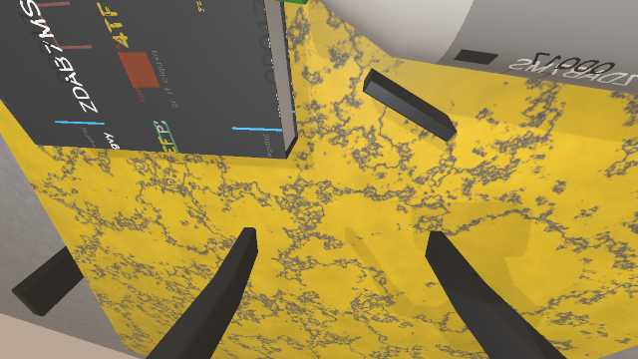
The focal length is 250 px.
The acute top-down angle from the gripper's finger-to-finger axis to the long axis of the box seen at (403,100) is 27°.
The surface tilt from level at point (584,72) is 49°.
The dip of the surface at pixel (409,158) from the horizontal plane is 0°.
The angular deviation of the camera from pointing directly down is 37°.
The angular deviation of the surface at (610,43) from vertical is 66°.
